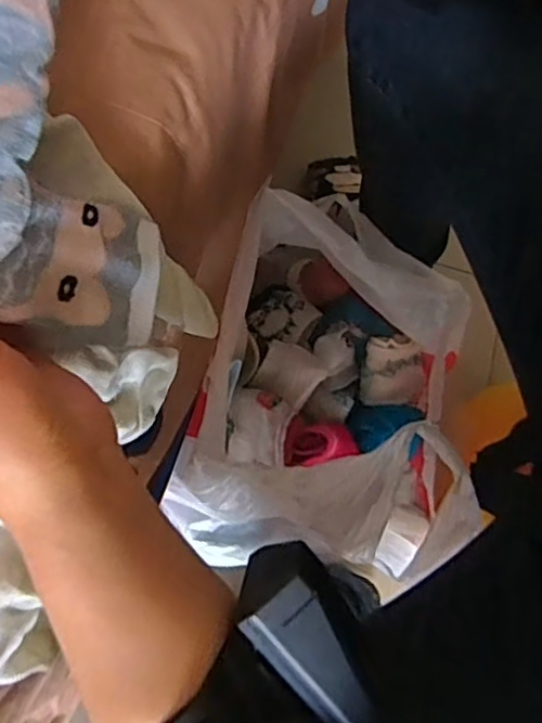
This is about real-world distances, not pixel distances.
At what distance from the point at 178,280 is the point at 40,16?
161 millimetres

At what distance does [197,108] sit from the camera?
0.353m

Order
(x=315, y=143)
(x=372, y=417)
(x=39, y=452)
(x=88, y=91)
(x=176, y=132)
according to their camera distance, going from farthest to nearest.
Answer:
1. (x=315, y=143)
2. (x=372, y=417)
3. (x=176, y=132)
4. (x=88, y=91)
5. (x=39, y=452)

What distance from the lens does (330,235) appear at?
1.782 ft

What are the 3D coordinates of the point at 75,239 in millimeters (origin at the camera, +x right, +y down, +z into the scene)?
(-89, -56, 277)

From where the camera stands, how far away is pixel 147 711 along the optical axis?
0.830ft

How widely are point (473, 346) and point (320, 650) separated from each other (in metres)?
0.576

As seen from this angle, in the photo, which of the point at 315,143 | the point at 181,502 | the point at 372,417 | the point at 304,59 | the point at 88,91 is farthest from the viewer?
the point at 315,143

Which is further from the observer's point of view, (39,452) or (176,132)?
(176,132)

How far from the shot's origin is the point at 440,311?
2.130ft

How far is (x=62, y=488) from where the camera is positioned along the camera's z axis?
24.5 cm

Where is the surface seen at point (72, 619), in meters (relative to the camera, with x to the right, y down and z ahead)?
(-0.071, 0.086, 0.251)

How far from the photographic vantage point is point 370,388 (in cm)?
73.3

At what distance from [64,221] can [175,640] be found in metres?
0.169

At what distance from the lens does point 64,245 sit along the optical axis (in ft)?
0.895

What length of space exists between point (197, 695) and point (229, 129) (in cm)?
29.5

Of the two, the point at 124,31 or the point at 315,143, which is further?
the point at 315,143

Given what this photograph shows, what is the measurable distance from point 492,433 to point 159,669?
599 millimetres

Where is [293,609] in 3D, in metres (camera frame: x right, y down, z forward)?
(0.007, 0.085, 0.260)

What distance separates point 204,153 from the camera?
0.374m

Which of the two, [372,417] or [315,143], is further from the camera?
[315,143]

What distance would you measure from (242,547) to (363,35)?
1.567ft

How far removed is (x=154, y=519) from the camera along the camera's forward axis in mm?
278
